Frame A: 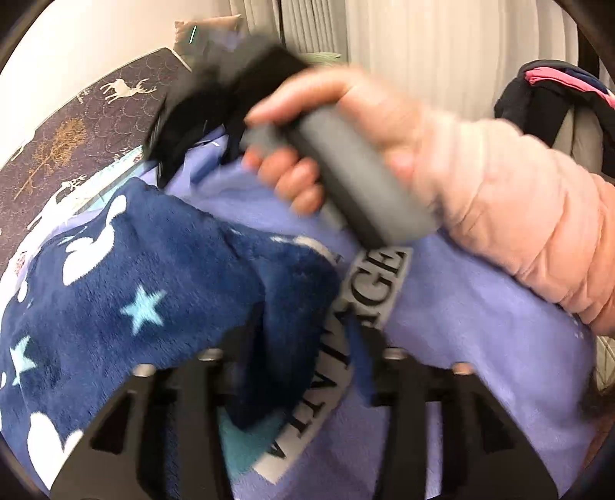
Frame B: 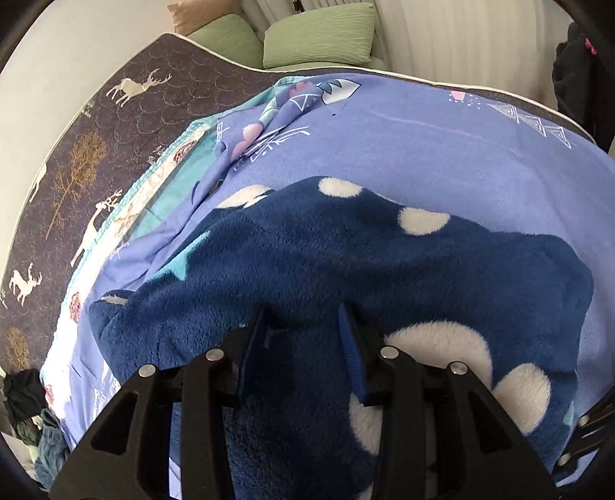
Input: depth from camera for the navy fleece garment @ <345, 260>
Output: 0.111 m
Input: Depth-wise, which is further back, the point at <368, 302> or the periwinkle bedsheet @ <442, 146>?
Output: The periwinkle bedsheet @ <442, 146>
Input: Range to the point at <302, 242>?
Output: 0.119 m
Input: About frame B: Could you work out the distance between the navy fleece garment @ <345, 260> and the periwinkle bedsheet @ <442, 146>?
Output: 0.205 m
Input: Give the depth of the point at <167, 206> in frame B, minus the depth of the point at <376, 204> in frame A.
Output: 0.402 m
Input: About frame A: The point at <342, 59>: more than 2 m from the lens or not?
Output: No
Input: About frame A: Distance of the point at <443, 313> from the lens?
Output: 0.115 m
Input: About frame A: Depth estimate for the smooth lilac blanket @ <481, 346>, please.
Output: 0.095 m
